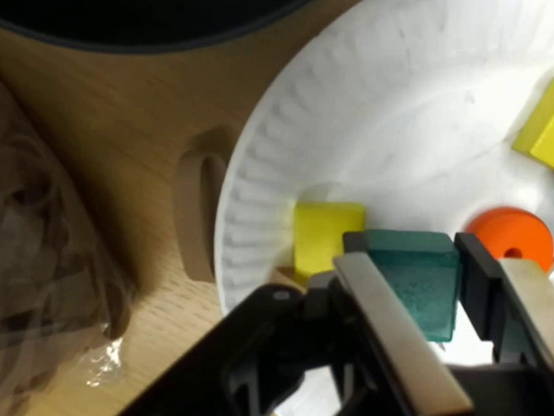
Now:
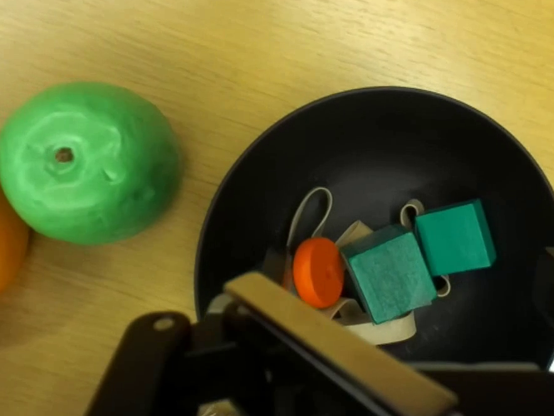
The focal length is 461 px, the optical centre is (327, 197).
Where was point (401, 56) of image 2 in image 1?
out of view
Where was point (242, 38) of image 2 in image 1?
out of view
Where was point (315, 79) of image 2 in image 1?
out of view
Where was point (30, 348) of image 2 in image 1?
out of view
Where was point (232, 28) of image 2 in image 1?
out of view
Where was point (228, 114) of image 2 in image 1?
out of view
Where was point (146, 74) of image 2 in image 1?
out of view
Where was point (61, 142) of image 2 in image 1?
out of view
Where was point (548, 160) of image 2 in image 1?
out of view
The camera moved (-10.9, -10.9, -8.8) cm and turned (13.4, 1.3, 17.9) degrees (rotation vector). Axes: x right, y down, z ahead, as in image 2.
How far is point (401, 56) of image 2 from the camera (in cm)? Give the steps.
Same point in image 1: out of view, so can't triangulate
Depth by eye ≈ 27.3 cm
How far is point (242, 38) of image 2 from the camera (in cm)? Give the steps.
Same point in image 1: out of view, so can't triangulate
Depth by eye ≈ 26.6 cm
